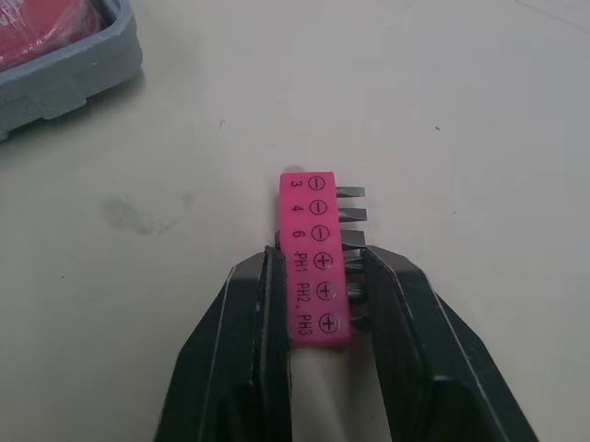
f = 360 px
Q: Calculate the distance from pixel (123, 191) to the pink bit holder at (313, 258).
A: The distance from pixel (123, 191) to the pink bit holder at (313, 258) is 0.068 meters.
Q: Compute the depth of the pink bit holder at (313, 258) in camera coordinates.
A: The pink bit holder at (313, 258) sits 0.093 meters from the camera.
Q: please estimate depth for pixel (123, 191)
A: Pixel (123, 191) appears at a camera distance of 0.118 meters.
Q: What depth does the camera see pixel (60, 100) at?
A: The camera sees pixel (60, 100) at a depth of 0.117 meters.
